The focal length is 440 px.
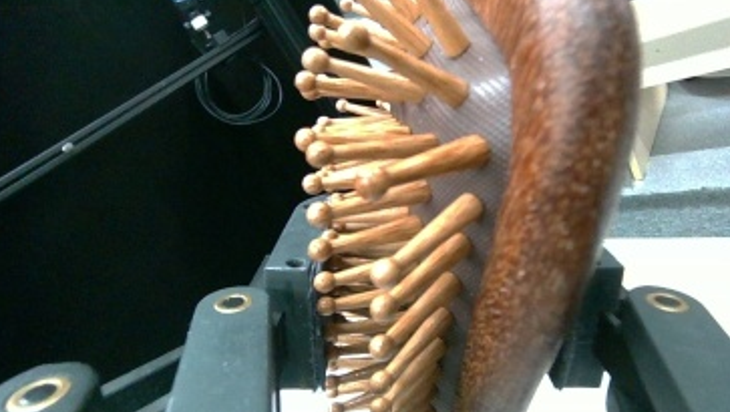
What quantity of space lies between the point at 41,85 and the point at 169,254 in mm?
504

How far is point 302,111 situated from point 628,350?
1496 mm

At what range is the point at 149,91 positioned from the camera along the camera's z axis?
1.177 metres

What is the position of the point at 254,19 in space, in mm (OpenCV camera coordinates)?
(-340, -579, 1358)

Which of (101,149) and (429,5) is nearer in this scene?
(429,5)

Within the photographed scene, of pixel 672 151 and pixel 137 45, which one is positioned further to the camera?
pixel 672 151

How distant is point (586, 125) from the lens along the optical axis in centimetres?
4.8

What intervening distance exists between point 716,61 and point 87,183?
1.616 metres

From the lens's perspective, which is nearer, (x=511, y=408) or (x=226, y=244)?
(x=511, y=408)

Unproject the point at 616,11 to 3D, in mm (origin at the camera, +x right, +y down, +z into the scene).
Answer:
(27, -21, 45)

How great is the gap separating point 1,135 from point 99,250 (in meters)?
0.324

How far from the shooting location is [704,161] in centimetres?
129.1

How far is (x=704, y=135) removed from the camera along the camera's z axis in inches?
54.10

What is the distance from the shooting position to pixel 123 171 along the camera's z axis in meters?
1.160

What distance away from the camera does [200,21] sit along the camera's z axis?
126.4 cm

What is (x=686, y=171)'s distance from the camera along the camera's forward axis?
130.1cm

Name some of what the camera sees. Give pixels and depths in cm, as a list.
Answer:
- hairbrush (525, 210): 5.3 cm

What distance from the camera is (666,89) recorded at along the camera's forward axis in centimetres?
167.7
